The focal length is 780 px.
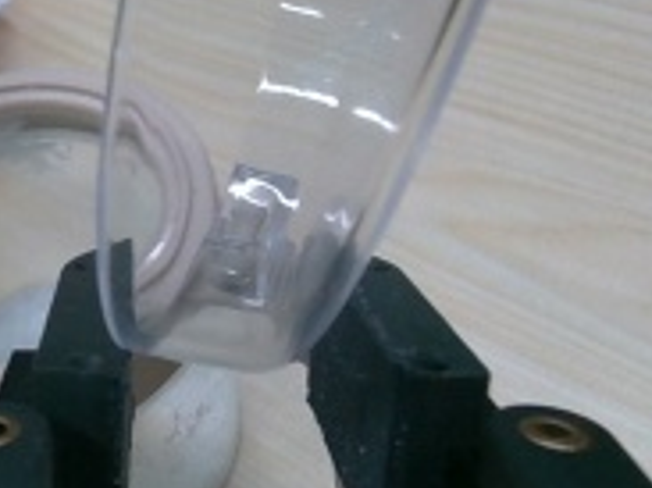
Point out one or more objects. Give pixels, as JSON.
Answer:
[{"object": "clear hinged lid", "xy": [293, 65]}]

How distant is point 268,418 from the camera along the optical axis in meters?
0.210

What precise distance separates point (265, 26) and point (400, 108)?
0.013 m

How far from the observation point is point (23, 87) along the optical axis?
0.505 ft

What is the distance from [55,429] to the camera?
6.9 centimetres

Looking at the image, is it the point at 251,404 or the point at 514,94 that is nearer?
the point at 251,404

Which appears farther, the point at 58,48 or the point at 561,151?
the point at 58,48

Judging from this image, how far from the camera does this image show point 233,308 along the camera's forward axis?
0.247 feet

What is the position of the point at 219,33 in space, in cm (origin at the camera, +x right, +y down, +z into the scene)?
(-0.9, -1.8, 6.4)

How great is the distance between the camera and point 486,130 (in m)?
0.277

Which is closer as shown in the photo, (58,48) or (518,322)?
(518,322)

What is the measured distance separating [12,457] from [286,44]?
0.041 meters

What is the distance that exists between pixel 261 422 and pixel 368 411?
0.432 ft

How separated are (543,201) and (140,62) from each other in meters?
0.210

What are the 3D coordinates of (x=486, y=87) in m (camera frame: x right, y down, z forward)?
(0.054, -0.055, 0.289)

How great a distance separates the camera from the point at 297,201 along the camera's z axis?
71mm

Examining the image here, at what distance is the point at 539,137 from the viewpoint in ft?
0.904

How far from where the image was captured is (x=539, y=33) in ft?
1.008
